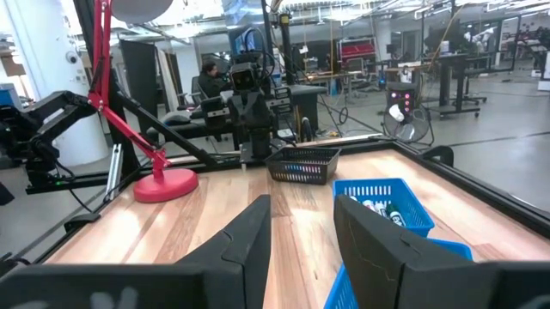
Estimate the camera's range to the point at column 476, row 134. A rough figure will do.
3.5 m
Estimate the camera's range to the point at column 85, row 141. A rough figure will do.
3.6 m
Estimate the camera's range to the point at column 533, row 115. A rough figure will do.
3.8 m
